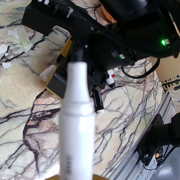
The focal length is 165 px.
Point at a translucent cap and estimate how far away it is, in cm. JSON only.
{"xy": [23, 37], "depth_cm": 26.3}
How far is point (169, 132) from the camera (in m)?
0.38
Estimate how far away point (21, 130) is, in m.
0.23
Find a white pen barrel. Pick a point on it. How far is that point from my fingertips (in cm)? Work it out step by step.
Where the fingertips would meet: at (66, 175), depth ≈ 9.2 cm
White pen barrel: at (77, 131), depth ≈ 5.8 cm
Ahead = object depth − fingertip depth = 5.8 − 9.2 = -3.4 cm
Right of the fingertips ≈ 0.6 cm
Down from the fingertips ≈ -3.5 cm
Straight-line distance = √(ahead² + right² + down²) = √((-3.4)² + 0.6² + (-3.5)²) = 4.9 cm
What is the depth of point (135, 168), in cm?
35.8
